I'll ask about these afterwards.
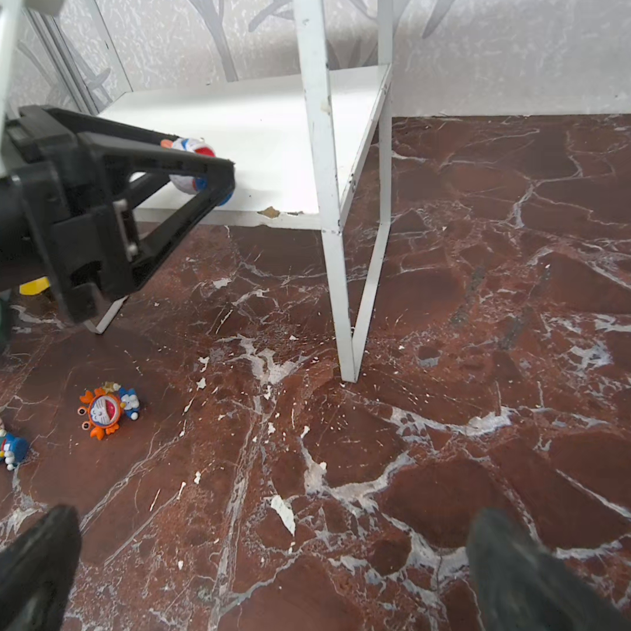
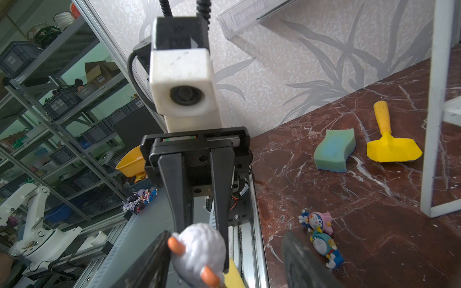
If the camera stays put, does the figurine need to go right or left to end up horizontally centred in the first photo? Right
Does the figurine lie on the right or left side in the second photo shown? Right
